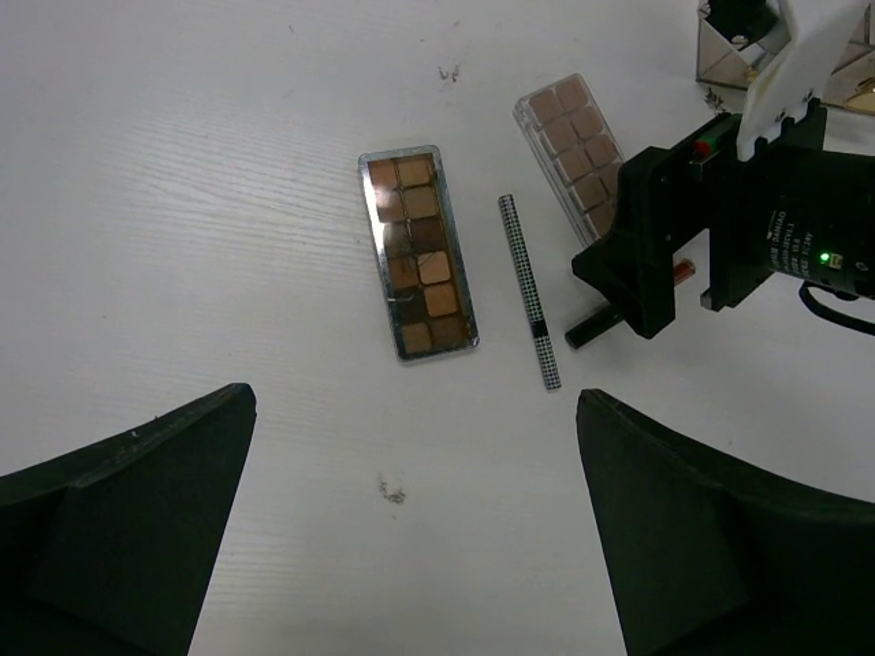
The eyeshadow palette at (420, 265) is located 19.1 cm from the end effector's fingertips.
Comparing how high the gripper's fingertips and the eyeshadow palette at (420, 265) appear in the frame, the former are lower.
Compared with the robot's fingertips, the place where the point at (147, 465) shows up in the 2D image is lower.
